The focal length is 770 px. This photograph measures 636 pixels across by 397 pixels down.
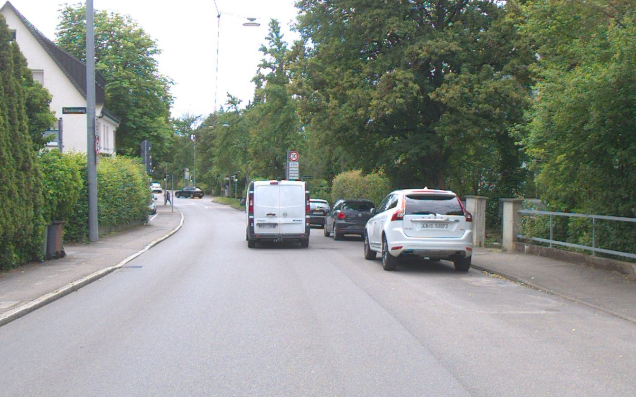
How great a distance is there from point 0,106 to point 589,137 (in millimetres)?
12144

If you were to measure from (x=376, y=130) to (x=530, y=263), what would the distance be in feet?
45.1

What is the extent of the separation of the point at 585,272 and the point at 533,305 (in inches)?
163

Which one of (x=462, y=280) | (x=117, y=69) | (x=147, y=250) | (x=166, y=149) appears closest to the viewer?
(x=462, y=280)

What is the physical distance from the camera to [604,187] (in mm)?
15761

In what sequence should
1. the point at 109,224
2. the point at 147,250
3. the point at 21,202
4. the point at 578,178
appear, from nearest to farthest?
the point at 21,202, the point at 578,178, the point at 147,250, the point at 109,224

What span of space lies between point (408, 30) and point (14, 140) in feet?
48.6

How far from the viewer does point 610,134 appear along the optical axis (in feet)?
46.7

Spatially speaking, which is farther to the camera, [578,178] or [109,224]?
[109,224]

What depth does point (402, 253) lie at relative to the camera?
16468 millimetres

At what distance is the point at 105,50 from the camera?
60559mm

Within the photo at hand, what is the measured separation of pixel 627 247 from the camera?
50.9 ft

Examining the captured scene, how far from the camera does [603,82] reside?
12001mm

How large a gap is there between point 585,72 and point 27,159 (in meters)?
11.2

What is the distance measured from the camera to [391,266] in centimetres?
1627

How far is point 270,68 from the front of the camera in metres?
51.1

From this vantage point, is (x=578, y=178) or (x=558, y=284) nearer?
(x=558, y=284)

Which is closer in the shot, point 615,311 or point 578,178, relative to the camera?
point 615,311

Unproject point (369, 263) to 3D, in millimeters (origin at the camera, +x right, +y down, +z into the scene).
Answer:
(1174, 1411, 17446)

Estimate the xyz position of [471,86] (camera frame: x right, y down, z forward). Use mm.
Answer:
(5038, -3515, 25253)

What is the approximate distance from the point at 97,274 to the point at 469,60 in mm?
16247

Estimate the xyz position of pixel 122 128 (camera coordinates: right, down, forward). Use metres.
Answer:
(-15.68, -5.32, 60.98)

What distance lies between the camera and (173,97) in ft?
211
